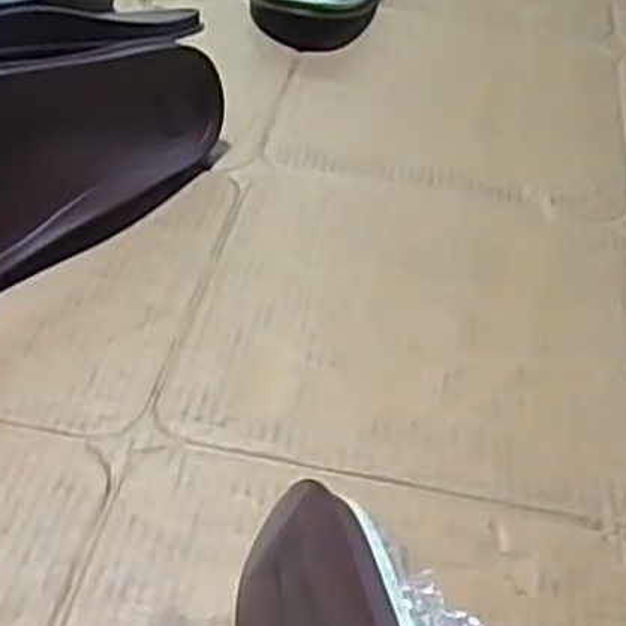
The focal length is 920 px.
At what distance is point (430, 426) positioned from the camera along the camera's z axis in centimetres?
43.2

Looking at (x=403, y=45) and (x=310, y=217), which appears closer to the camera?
(x=310, y=217)

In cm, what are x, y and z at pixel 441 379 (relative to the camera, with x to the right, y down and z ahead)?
(6.4, 3.3, 45.9)

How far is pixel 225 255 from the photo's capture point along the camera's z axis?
523mm

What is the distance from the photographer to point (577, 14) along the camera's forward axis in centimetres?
79.1

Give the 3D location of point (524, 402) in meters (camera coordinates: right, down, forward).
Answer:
(0.103, 0.044, 0.452)

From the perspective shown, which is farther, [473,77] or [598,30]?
[598,30]

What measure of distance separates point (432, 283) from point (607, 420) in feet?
0.408

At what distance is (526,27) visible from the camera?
0.769m

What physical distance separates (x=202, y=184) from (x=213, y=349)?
0.155m

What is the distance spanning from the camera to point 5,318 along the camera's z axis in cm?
46.6

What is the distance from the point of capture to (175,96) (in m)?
0.556

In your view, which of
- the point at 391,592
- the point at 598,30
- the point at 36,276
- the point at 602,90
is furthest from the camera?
the point at 598,30

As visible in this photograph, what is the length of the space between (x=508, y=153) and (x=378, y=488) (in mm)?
312

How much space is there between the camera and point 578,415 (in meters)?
0.447

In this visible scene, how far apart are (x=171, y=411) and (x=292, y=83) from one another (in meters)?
0.339

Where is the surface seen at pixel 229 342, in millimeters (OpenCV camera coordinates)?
(-43, 15, 468)

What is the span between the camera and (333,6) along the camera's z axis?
2.418ft

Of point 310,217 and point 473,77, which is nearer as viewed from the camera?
point 310,217

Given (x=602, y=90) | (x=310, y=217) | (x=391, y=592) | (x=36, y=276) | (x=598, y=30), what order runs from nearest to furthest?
(x=391, y=592) → (x=36, y=276) → (x=310, y=217) → (x=602, y=90) → (x=598, y=30)

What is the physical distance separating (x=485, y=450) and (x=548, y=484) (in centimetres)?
3.2

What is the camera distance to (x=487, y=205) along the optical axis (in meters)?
0.582

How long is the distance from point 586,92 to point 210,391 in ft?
1.347
